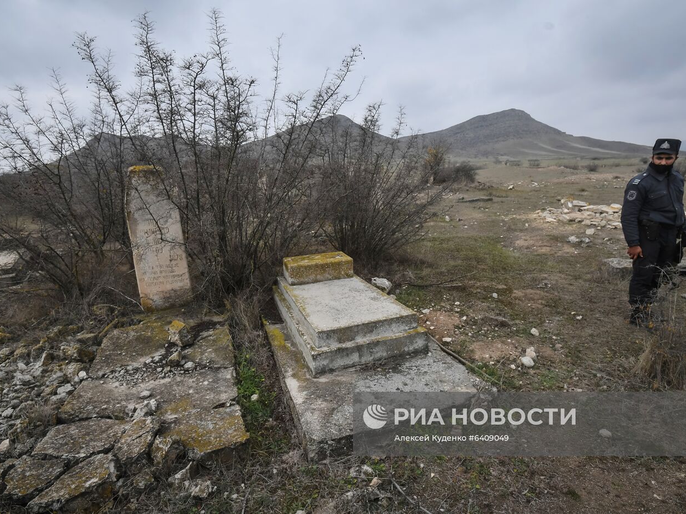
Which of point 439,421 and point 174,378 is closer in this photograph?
point 439,421

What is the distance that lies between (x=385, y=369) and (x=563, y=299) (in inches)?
114

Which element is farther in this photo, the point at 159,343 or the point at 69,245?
the point at 69,245

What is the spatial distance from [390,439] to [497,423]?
0.78 meters

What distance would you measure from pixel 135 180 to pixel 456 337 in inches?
150

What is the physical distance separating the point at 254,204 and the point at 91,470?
2.88 m

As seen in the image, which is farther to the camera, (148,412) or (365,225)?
(365,225)

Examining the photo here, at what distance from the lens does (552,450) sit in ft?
7.66

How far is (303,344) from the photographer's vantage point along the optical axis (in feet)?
10.7

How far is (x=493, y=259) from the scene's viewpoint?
641 cm

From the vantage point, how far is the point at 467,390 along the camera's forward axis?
2.73 meters

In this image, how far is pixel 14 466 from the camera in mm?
2188

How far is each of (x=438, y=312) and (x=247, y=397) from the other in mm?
2443

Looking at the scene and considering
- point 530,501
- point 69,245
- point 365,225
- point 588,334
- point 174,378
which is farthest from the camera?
point 365,225

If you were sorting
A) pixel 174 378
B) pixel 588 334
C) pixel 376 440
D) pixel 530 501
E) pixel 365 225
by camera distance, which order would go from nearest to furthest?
pixel 530 501, pixel 376 440, pixel 174 378, pixel 588 334, pixel 365 225

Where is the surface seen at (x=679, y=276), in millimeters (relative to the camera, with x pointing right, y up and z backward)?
(3781, -222, -4031)

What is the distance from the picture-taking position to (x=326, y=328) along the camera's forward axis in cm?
304

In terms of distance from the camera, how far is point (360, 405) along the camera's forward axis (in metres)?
2.60

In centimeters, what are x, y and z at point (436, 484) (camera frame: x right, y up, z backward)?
(55, -132, -213)

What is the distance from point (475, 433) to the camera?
8.24ft

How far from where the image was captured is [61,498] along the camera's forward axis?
196 centimetres

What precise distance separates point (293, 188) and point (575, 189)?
1361 centimetres

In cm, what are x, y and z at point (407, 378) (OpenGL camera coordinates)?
(51, -96, -289)
